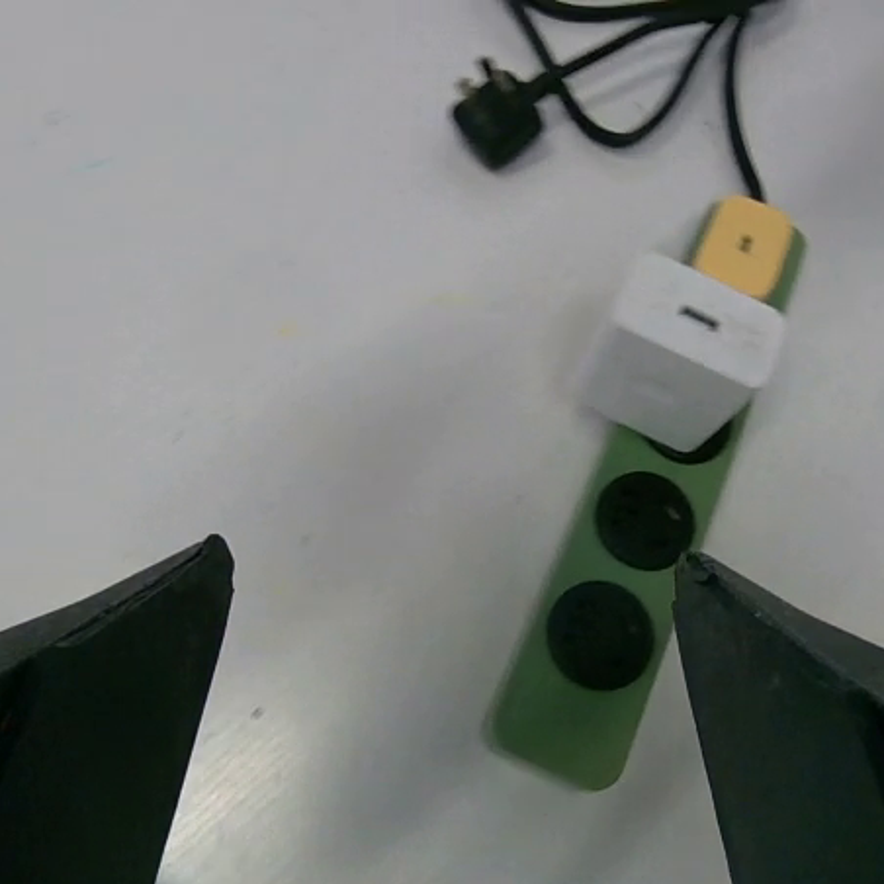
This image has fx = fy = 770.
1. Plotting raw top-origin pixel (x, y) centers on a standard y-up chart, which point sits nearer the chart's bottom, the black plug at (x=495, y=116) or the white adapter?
The black plug
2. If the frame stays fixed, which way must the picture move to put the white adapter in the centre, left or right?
Left
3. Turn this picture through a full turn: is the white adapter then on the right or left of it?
Right
